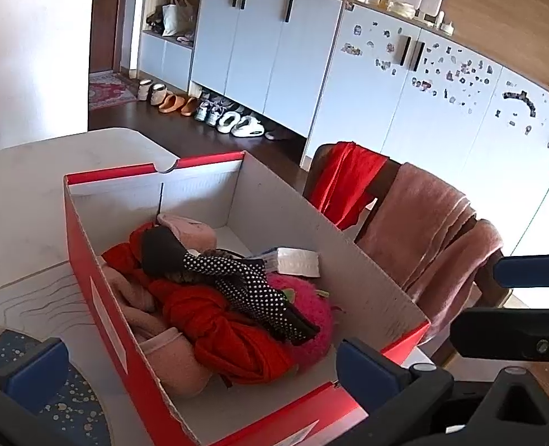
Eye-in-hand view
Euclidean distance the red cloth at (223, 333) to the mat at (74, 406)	142 millimetres
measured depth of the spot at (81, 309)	370 millimetres
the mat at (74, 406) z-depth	288 millimetres
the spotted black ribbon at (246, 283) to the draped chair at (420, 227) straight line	502 millimetres
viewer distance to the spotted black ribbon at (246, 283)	306 millimetres
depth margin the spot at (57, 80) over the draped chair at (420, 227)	511 millimetres
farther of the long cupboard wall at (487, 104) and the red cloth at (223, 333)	the long cupboard wall
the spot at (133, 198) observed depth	415 millimetres
